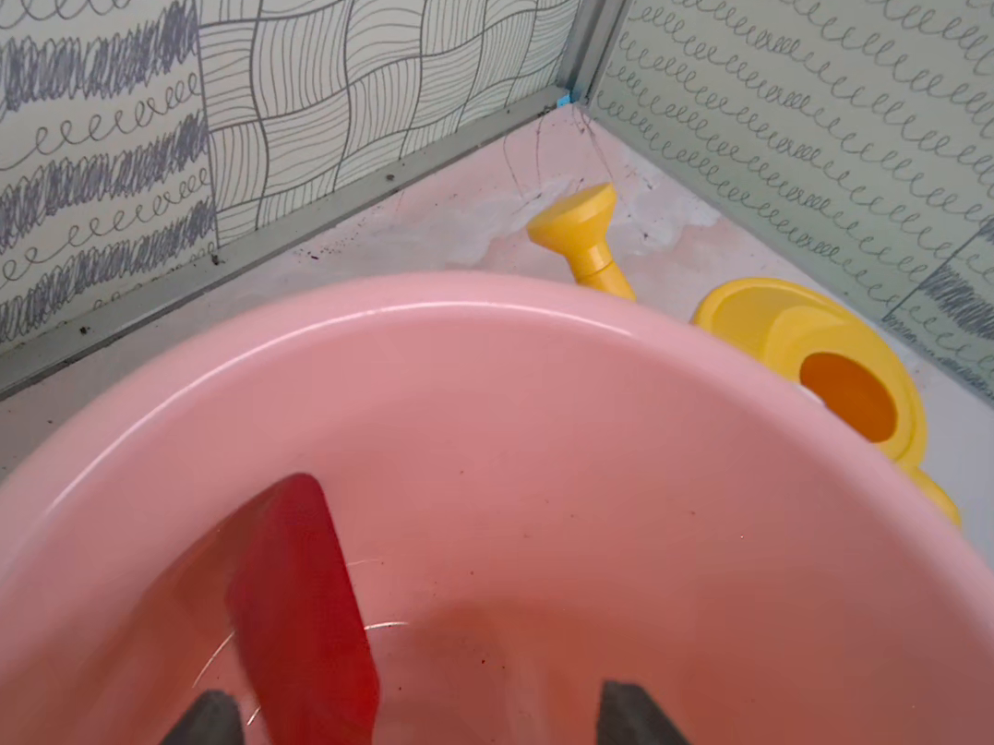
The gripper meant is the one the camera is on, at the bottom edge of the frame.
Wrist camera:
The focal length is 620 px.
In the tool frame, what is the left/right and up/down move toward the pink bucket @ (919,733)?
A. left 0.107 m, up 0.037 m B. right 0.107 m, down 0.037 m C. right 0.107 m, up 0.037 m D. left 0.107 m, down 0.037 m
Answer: B. right 0.107 m, down 0.037 m
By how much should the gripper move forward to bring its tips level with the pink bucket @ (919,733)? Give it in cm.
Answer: 2.3 cm
